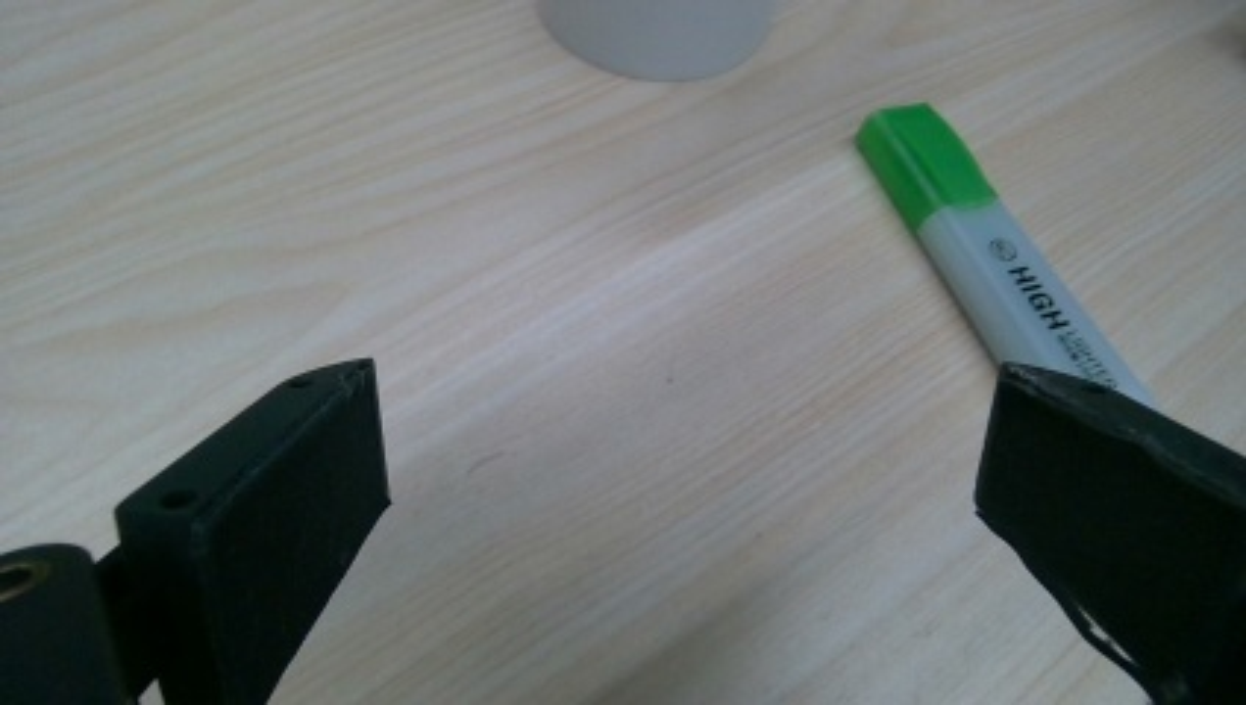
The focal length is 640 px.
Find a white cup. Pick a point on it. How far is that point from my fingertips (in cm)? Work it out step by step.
Where the fingertips would meet: at (677, 395), depth ≈ 11.4 cm
White cup: at (656, 39), depth ≈ 19.7 cm
Forward = object depth - fingertip depth = 19.7 - 11.4 = 8.3 cm
Right of the fingertips ≈ 0.1 cm
Down from the fingertips ≈ -10.5 cm
Total distance = sqrt(forward^2 + right^2 + down^2) = sqrt(8.3^2 + 0.1^2 + (-10.5)^2) = 13.4 cm
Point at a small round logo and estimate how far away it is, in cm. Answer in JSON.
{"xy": [1000, 248], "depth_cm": 17.0}
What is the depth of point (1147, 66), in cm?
24.0
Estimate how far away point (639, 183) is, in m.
0.19
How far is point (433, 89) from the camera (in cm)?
19.9
